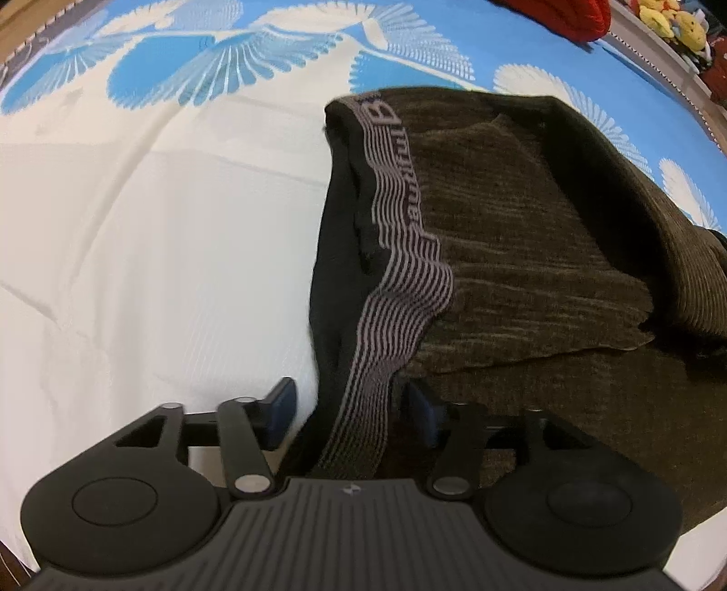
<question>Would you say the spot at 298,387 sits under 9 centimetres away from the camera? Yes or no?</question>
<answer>No</answer>
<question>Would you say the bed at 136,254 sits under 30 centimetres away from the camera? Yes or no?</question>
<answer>Yes</answer>
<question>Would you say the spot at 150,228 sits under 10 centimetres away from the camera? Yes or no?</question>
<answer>No</answer>
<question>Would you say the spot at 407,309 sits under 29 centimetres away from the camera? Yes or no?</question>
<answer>Yes</answer>
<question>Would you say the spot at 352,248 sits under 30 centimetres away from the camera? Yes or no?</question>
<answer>Yes</answer>
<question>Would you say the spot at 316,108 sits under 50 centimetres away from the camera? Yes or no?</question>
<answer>Yes</answer>
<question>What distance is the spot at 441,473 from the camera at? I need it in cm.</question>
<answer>Approximately 6.3 centimetres</answer>
